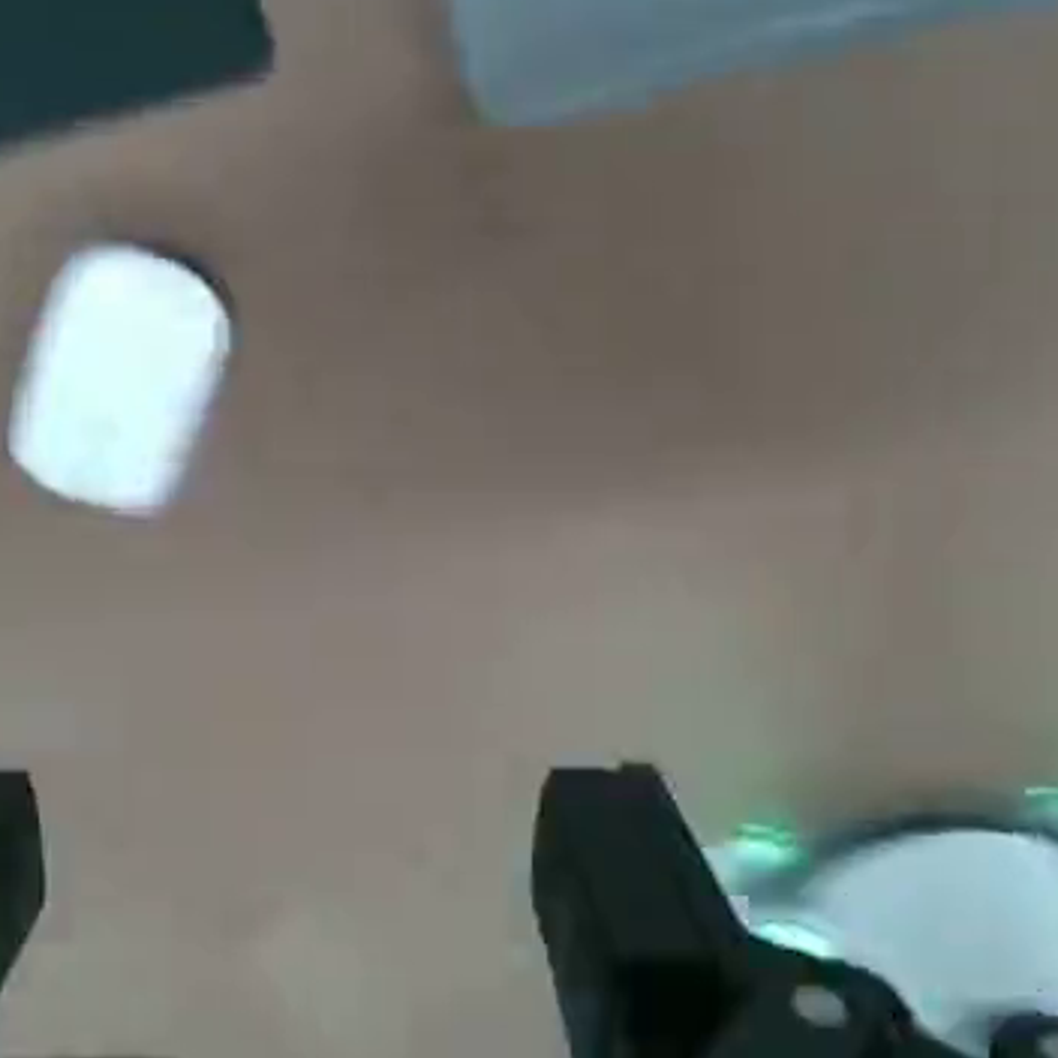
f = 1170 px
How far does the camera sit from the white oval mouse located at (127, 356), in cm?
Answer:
Approximately 40.5cm.
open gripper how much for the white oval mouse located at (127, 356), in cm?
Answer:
Probably around 6.3cm.
